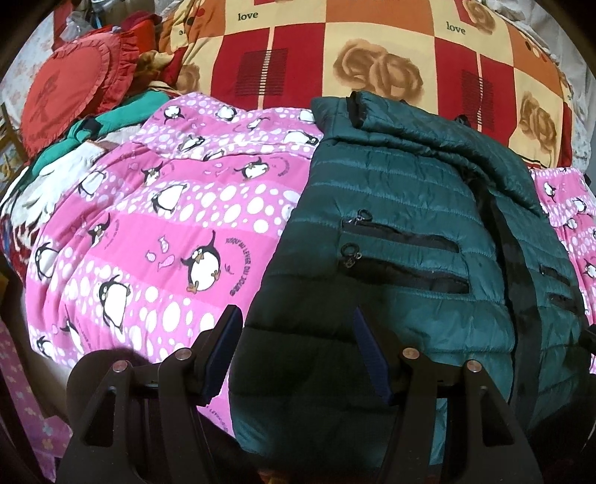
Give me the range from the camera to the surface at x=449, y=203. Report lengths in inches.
8.2 in

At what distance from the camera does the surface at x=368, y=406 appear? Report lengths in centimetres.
10.8 cm

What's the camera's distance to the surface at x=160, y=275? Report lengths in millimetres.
187 mm

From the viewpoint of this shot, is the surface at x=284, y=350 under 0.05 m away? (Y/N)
N

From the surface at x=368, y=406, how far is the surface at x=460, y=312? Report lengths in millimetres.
90 mm

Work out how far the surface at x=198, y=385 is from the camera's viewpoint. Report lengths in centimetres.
6.2 cm

